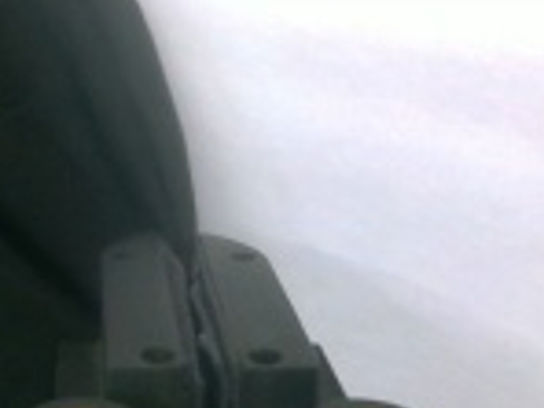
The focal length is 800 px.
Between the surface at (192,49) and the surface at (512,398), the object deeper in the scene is the surface at (192,49).
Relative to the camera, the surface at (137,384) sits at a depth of 7.5 centimeters.
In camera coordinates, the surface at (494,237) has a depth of 14.2 centimeters.
